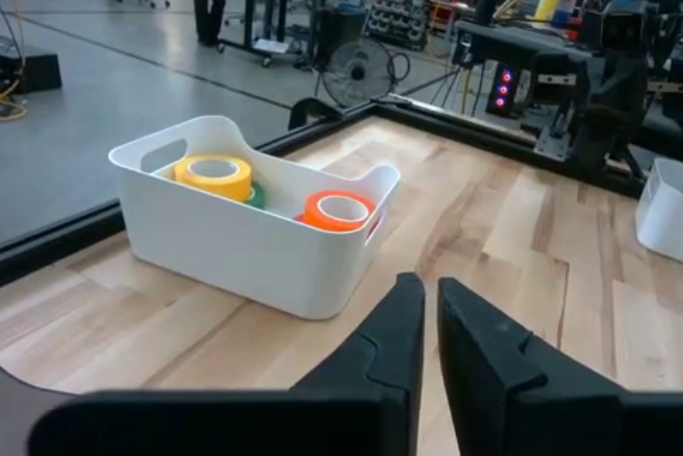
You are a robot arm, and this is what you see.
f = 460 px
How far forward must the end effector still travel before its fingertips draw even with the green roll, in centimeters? 31 centimeters
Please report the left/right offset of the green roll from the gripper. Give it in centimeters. 13 centimeters left
